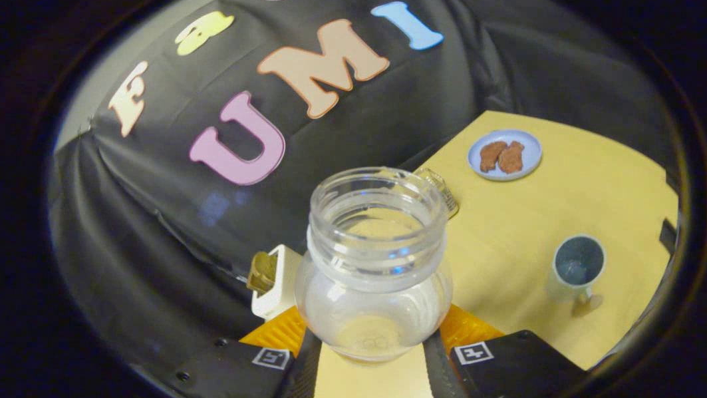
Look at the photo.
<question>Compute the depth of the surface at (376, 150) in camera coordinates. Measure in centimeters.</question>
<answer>73.4</answer>
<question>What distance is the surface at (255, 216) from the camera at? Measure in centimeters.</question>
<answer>74.5</answer>
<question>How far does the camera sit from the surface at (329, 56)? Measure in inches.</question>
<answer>21.8</answer>
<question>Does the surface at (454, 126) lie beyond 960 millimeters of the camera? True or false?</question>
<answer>False.</answer>
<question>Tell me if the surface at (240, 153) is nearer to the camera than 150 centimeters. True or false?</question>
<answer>True.</answer>
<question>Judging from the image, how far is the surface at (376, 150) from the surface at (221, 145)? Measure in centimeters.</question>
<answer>53.4</answer>
